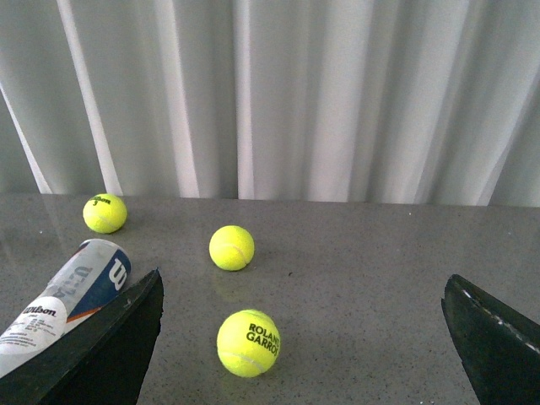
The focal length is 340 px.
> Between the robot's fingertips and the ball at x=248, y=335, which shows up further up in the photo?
the robot's fingertips
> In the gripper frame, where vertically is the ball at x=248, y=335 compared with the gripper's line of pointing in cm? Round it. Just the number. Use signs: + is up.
-21
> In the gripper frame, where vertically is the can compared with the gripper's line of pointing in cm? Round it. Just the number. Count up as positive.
-21
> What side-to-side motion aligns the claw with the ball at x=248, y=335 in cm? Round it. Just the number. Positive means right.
-3
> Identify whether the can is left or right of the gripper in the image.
left
